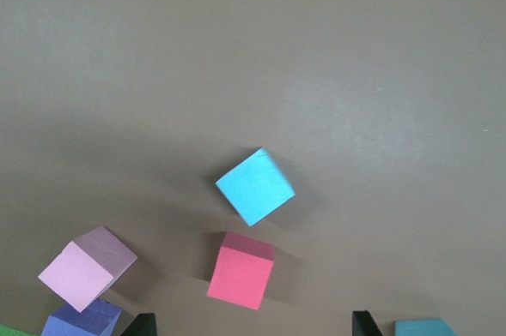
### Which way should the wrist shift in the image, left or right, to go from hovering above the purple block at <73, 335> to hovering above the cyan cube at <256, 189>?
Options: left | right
right

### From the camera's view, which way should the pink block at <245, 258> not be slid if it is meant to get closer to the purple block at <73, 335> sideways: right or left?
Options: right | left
right

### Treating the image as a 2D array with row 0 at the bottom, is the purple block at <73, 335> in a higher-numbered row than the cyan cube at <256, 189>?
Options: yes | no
no

